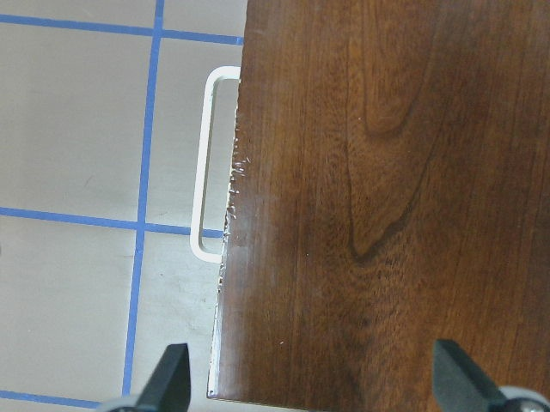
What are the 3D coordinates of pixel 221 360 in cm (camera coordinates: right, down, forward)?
(-4.4, 11.2, 28.8)

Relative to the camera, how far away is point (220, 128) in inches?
19.46

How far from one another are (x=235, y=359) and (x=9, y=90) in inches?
17.48

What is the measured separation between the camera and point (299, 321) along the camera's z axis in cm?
28.6

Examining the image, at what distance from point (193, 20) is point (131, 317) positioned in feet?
1.242

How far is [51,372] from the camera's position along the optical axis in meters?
0.525

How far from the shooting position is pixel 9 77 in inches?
19.33

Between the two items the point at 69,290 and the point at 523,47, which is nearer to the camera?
the point at 523,47

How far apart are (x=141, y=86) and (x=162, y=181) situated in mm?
119

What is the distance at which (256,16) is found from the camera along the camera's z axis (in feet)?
0.907

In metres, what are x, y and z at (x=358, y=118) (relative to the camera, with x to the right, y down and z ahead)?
(0.053, -0.061, 0.280)

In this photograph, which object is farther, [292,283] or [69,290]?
[69,290]

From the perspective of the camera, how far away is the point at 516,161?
280 mm

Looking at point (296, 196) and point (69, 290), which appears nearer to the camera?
point (296, 196)

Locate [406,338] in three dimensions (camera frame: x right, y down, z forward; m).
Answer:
(0.088, 0.095, 0.287)

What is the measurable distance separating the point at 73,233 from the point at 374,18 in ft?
1.418

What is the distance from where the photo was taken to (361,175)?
0.922 feet

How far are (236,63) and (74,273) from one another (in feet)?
1.098

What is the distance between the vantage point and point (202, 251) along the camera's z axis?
1.118 ft

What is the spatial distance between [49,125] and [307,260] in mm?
397

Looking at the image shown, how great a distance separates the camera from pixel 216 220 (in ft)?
1.660
